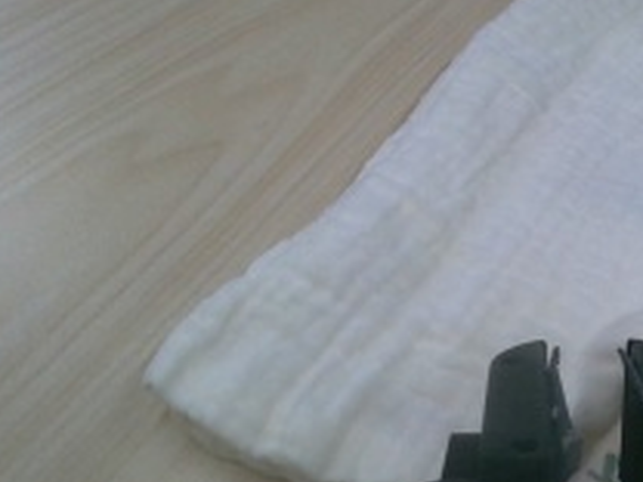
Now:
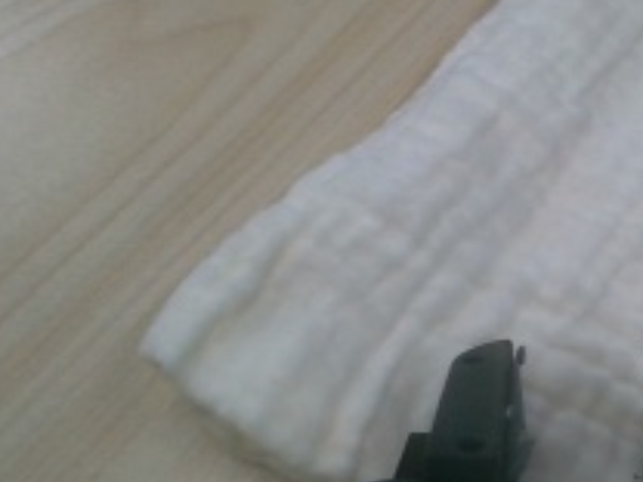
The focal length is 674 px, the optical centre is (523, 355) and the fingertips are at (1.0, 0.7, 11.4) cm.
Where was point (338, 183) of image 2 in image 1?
[282, 259]
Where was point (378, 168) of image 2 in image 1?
[310, 247]
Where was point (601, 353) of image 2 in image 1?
[476, 370]
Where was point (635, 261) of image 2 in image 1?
[505, 303]
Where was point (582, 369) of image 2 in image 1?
[462, 381]
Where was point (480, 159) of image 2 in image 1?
[386, 236]
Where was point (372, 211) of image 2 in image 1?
[304, 276]
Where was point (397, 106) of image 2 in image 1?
[330, 202]
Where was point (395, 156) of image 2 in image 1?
[323, 238]
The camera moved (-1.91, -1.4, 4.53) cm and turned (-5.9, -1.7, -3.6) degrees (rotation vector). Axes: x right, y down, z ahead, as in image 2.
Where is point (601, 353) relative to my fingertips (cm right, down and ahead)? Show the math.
Match in image 1: (476, 370)
Lens distortion: small
Corrected for the turn = (476, 370) rotated by (5.9, 1.7, 3.6) degrees = (497, 298)
Disparity in x = 497 - 601 = -104 px
Pixels from centre = 497 - 523 = -26 px
Depth = (focal length * move right - pixels from centre * move ahead) / disparity = (674 * (-1.91) - (-26) * 4.53) / (-104) = (-1287.34 - (-117.78)) / (-104) = -1169.56 / (-104) = 11.2 cm
Right of the camera = (x - centre x) * depth / focal length = (601 - 523) * 11.2 / 674 = 1.3 cm
Down from the camera = (y - centre y) * depth / focal length = (353 - 355) * 11.2 / 674 = 0.0 cm
Offset = (right, down, depth) - fingertips = (1.3, 0.0, 11.2) - (1.0, 0.7, 11.4) = (0.3, -0.7, -0.2) cm
If I closed now, would that point be between the fingertips? yes
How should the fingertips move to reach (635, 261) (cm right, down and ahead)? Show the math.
Match in image 1: (505, 303)
Lens distortion: small
Corrected for the turn = (505, 303) rotated by (5.9, 1.7, 3.6) degrees = (530, 232)
Disparity in x = 530 - 635 = -105 px
Pixels from centre = 530 - 523 = 7 px
Depth = (focal length * move right - pixels from centre * move ahead) / disparity = (674 * (-1.91) - 7 * 4.53) / (-105) = (-1287.34 - 31.71) / (-105) = -1319.05 / (-105) = 12.6 cm
Right of the camera = (x - centre x) * depth / focal length = (635 - 523) * 12.6 / 674 = 2.1 cm
Down from the camera = (y - centre y) * depth / focal length = (261 - 355) * 12.6 / 674 = -1.8 cm
Offset = (right, down, depth) - fingertips = (2.1, -1.8, 12.6) - (1.0, 0.7, 11.4) = (1.1, -2.5, 1.2) cm
If I closed now, would that point be between the fingertips? no
